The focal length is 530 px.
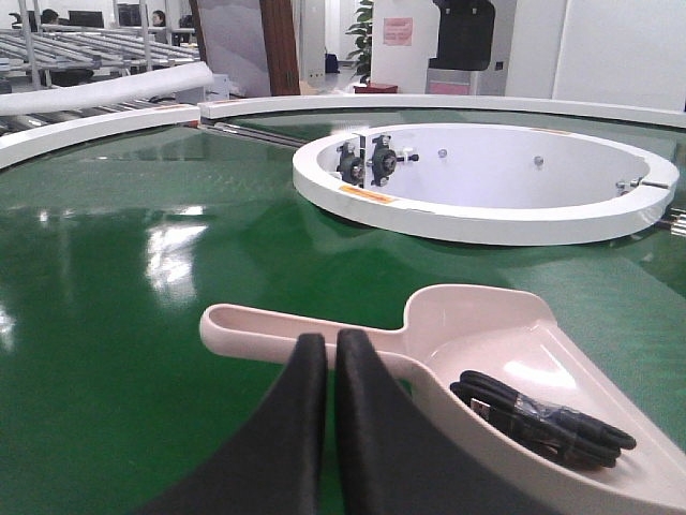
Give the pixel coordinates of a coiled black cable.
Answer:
(541,413)

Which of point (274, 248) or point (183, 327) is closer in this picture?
point (183, 327)

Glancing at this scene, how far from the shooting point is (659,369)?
40.2 centimetres

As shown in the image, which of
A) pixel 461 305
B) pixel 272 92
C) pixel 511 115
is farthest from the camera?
pixel 272 92

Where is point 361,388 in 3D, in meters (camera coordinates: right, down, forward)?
(0.006, 0.028, 0.096)

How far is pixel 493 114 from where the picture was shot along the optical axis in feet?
5.131

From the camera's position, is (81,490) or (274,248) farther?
(274,248)

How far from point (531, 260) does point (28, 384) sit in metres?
0.488

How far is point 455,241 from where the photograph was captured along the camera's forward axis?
62.7 cm

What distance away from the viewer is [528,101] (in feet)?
5.265

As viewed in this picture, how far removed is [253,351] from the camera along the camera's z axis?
0.284 metres

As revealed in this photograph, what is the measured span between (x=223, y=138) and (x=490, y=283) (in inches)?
31.55

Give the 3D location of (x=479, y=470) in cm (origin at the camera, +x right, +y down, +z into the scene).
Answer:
(2.2, 3.4, 7.7)

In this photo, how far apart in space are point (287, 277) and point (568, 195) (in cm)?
72.4

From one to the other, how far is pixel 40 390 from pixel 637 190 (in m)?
0.708

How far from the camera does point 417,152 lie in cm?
113.6

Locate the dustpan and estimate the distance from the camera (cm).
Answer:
(482, 343), 42.8 cm

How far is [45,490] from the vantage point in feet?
0.970

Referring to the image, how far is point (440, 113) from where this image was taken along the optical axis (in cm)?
158.3
